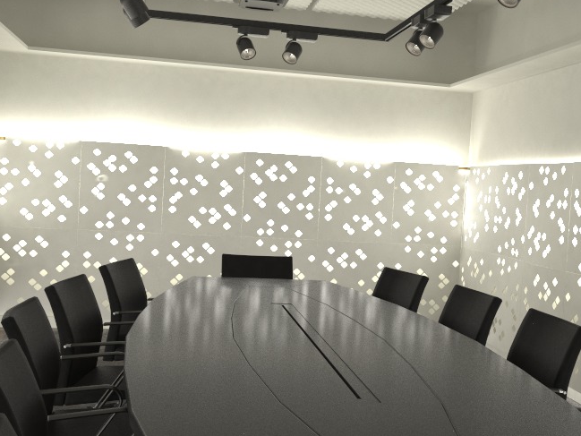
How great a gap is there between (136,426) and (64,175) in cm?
447

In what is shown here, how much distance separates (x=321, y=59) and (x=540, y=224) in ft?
7.50

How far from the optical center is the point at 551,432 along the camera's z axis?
175cm

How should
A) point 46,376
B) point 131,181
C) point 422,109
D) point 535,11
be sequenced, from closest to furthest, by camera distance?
point 46,376 < point 535,11 < point 131,181 < point 422,109

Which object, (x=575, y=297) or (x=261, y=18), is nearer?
(x=575, y=297)

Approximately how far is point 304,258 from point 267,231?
14.6 inches

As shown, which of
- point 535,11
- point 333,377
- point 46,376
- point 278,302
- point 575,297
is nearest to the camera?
point 333,377

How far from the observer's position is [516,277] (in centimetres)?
533

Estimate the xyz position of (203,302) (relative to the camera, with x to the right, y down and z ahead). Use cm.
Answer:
(-37, 36, 344)

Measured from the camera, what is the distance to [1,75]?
5.97 m

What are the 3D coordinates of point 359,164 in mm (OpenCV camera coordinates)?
(546, -424, 6251)

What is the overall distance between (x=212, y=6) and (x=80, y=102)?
1.23 metres

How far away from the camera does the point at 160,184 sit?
6027 millimetres

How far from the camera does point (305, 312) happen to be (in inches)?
129

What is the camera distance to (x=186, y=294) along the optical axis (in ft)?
11.9

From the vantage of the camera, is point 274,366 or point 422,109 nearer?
point 274,366

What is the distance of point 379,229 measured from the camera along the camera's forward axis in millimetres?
6272

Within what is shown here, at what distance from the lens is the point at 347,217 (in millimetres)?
6230

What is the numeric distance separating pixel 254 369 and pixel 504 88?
4.21 meters

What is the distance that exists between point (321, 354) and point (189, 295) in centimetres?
120

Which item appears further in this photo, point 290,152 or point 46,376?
point 290,152

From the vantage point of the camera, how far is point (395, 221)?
20.7 feet

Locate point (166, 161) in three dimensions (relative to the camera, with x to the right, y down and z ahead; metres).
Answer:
(-0.93, -0.42, 6.03)
